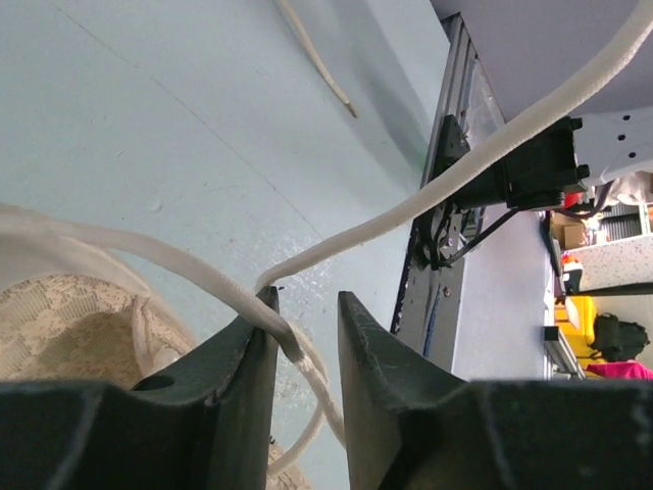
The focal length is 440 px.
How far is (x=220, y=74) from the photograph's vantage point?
0.28m

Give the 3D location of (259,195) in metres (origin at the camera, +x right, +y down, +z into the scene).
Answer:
(-0.045, -0.033, 0.295)

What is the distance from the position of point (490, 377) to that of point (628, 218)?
4.08 metres

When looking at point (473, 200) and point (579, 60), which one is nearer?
point (473, 200)

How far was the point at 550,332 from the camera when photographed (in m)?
0.84

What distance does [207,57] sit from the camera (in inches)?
10.73

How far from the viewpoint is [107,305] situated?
159mm

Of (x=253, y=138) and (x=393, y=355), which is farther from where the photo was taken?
(x=253, y=138)

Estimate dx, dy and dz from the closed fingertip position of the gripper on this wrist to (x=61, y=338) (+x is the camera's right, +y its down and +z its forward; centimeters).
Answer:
(-8.8, 1.6, 0.5)

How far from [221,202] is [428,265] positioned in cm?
27.8

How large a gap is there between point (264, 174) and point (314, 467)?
20.6cm

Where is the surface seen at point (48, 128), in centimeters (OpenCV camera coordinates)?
(-12.6, -5.3, 19.2)

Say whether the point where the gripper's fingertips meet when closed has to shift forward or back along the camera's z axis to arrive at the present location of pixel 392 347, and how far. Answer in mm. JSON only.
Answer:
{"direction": "back", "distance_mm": 54}

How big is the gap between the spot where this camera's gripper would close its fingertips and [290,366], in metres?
0.16

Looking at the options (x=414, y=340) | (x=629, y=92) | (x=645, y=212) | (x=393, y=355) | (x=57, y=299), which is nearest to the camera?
(x=393, y=355)

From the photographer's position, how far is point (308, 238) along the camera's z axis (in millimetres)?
330

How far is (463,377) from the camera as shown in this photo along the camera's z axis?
515 millimetres

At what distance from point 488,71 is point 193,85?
63.3cm

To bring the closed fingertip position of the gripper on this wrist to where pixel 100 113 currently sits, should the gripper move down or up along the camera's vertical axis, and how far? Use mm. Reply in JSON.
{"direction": "up", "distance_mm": 83}

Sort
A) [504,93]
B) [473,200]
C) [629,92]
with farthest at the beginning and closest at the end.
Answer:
[504,93]
[629,92]
[473,200]

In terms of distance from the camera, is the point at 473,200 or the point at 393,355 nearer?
the point at 393,355

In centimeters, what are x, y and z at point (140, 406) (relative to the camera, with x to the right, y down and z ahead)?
(-1.7, 1.5, 4.0)

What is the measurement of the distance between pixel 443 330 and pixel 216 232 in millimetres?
313

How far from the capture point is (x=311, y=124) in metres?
0.35

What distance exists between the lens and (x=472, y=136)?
2.104 feet

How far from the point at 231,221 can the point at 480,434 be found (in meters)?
0.25

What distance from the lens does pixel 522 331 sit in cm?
73.2
